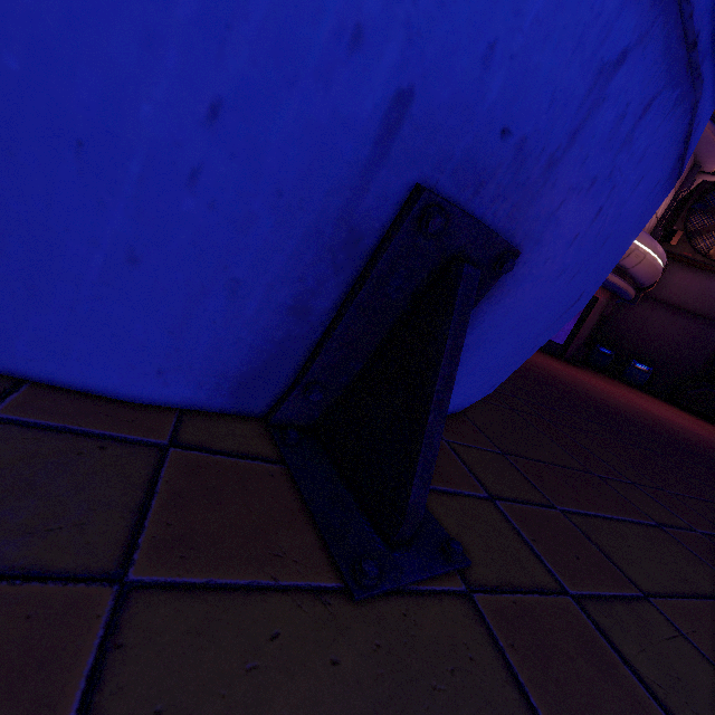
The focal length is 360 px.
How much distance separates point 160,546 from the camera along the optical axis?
79 centimetres

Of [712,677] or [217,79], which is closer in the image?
[217,79]

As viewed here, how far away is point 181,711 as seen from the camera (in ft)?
1.85

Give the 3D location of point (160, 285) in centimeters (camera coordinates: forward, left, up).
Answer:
(92, 51, 18)

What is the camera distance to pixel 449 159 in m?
0.92

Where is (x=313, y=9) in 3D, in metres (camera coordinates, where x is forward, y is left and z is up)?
(0.68, 0.08, 0.66)

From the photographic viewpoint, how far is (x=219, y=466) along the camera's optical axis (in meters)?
1.10

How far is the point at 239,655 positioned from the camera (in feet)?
2.18

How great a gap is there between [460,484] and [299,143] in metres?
1.44

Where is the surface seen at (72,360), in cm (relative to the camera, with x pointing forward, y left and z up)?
(104, 83, -1)

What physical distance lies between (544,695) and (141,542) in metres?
0.99

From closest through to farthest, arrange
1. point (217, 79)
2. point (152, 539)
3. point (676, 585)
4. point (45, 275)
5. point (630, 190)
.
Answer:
point (217, 79) < point (152, 539) < point (45, 275) < point (630, 190) < point (676, 585)

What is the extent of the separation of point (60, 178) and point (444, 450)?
176cm

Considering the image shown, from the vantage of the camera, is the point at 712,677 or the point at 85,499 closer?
the point at 85,499

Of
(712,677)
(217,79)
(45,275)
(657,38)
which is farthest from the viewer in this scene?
(712,677)

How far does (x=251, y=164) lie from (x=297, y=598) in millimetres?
979

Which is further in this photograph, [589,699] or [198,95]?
[589,699]

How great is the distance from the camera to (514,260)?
1151 millimetres

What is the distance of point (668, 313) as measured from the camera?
55.5 feet

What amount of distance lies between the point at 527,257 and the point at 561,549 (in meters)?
1.16

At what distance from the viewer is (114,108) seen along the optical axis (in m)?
0.69

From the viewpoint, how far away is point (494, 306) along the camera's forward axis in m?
1.43

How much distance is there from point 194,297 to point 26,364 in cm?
57
